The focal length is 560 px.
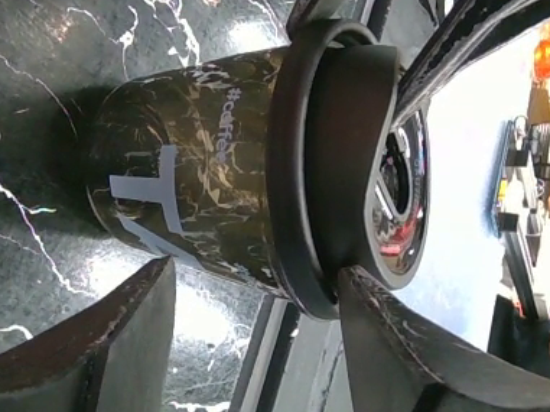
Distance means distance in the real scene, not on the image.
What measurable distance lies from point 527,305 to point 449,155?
24.83 inches

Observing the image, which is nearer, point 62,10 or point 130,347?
point 130,347

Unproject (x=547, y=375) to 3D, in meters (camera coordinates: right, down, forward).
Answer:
(0.508, 0.314, 1.048)

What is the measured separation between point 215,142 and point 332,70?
0.120ft

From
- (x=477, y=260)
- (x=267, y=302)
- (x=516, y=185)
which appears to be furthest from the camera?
(x=516, y=185)

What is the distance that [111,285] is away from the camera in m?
0.22

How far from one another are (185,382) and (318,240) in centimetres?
14.7

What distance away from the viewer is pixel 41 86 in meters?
0.19

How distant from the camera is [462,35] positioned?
13.3 centimetres

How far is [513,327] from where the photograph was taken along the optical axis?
1.12 meters

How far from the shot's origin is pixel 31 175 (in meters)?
0.19

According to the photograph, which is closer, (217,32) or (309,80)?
(309,80)

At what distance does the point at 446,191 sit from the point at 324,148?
0.48m

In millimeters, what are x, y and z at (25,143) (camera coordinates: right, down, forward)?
(-82, -20, 183)

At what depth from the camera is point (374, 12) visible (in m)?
0.42

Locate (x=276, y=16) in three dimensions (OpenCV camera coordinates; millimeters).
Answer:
(1, -102, 304)

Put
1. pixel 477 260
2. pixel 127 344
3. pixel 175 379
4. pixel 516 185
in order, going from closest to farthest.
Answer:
pixel 127 344 < pixel 175 379 < pixel 477 260 < pixel 516 185

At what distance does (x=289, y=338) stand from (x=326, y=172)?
0.719ft

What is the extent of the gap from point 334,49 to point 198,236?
65mm

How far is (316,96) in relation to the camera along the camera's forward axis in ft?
0.48

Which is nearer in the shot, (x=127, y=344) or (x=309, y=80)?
(x=127, y=344)

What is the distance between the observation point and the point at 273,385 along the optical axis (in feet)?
1.08

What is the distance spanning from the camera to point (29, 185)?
0.610ft
